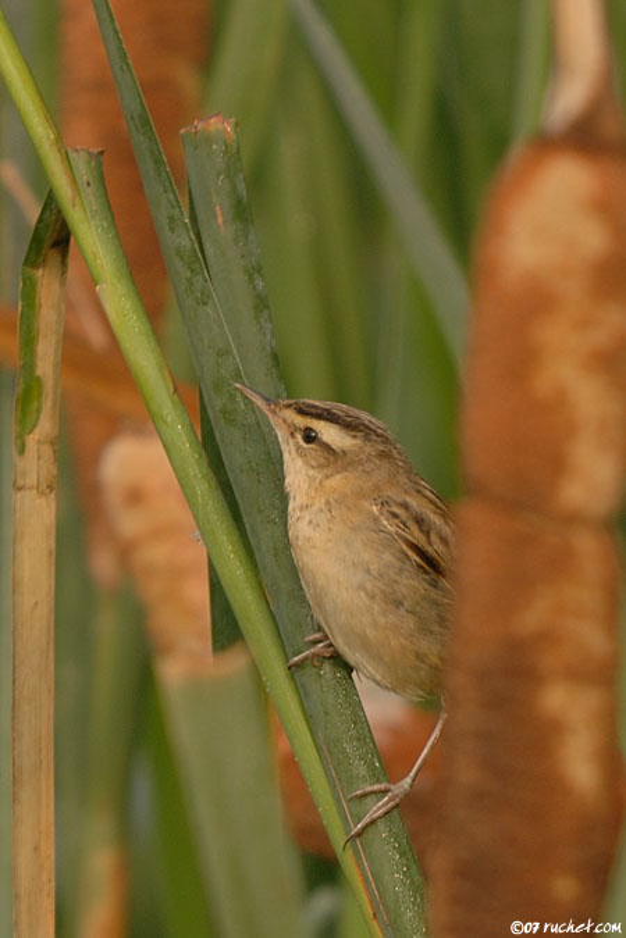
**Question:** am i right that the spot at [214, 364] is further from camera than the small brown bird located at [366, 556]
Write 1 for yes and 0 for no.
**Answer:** 0

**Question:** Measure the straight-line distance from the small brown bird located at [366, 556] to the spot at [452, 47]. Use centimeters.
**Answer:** 11.9 centimeters

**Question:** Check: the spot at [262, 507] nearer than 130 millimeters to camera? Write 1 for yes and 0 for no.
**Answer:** 0

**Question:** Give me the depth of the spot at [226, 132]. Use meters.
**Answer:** 0.294 meters

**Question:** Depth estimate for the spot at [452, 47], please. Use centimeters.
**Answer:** 43.2 centimeters

